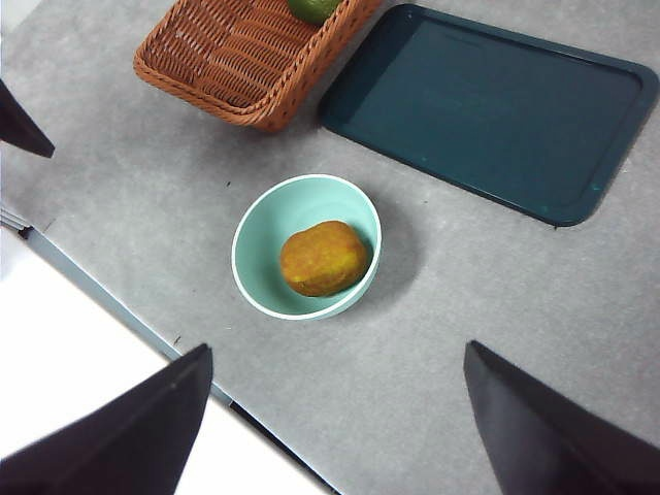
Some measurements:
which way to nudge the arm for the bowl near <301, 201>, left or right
Left
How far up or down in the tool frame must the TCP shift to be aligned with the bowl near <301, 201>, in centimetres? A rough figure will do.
Down by 4 cm
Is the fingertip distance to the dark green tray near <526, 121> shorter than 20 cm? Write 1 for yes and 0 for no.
0
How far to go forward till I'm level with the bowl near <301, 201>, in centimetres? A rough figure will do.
~28 cm
